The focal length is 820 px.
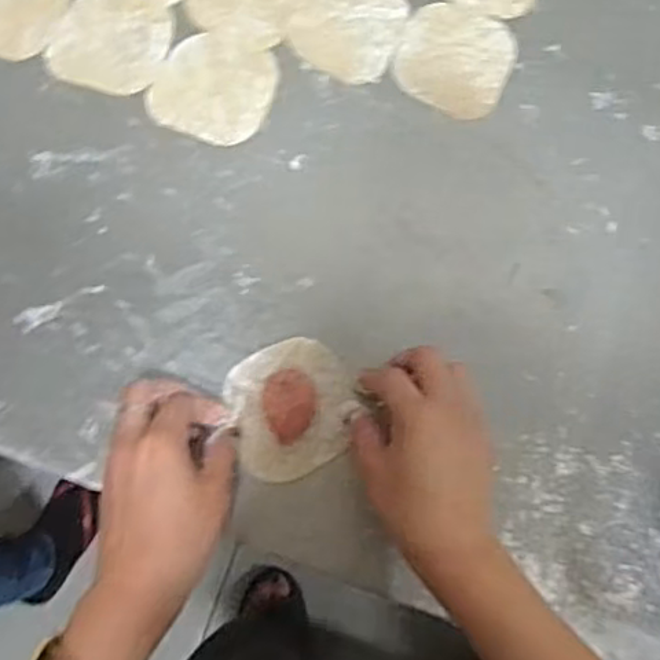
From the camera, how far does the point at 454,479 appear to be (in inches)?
16.86

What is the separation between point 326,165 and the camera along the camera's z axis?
0.55 metres

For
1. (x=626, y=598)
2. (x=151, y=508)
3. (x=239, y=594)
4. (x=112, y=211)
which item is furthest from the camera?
(x=239, y=594)

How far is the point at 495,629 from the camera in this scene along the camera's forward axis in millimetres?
395

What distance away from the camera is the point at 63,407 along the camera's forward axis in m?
0.53

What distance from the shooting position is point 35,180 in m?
0.56

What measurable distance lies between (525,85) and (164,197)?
0.864 ft

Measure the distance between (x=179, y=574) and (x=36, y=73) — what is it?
0.36 m

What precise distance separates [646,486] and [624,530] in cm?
3.0

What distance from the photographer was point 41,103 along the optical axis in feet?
1.85

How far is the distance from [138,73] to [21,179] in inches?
4.30

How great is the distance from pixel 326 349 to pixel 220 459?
10.0 centimetres

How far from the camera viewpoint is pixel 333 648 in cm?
123.2

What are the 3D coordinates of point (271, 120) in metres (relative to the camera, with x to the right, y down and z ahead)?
(-0.040, -0.147, 0.562)

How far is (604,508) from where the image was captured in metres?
0.51

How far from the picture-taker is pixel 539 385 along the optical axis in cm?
52.5

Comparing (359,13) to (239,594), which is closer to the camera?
(359,13)

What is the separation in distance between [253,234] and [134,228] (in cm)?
8.0

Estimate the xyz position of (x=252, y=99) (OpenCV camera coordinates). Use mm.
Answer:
(-54, -162, 564)

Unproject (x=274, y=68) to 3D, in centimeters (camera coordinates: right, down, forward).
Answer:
(-3.9, -18.6, 56.9)

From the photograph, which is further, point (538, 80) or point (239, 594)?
point (239, 594)

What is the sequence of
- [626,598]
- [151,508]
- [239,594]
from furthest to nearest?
1. [239,594]
2. [626,598]
3. [151,508]

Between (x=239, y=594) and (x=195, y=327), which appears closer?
(x=195, y=327)
